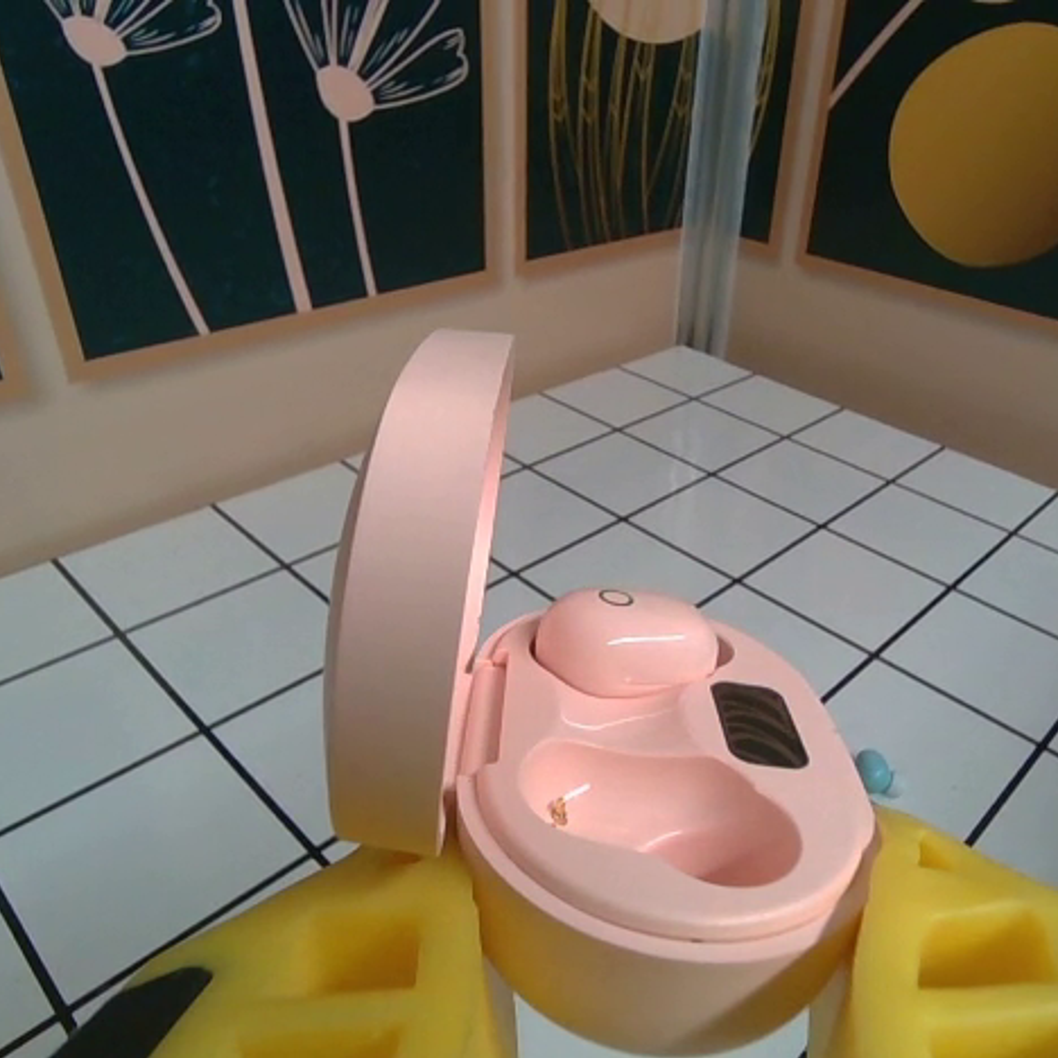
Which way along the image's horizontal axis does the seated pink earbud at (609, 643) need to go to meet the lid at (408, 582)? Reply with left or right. Left.
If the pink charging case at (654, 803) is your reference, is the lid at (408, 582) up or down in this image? Up.
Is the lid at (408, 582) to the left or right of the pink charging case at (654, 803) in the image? Left.
